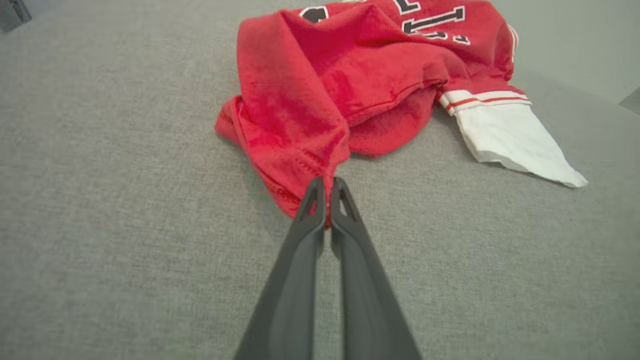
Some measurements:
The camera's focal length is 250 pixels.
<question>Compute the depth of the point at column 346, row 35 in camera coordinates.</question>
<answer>7.2 inches</answer>
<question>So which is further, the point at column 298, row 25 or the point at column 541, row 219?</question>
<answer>the point at column 541, row 219</answer>
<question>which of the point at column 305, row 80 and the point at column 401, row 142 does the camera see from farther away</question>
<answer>the point at column 401, row 142</answer>
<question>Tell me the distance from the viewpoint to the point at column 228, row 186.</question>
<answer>5.8 inches</answer>
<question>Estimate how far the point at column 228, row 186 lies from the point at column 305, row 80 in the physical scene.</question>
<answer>3.1 inches</answer>
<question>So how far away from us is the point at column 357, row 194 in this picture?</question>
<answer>6.4 inches</answer>
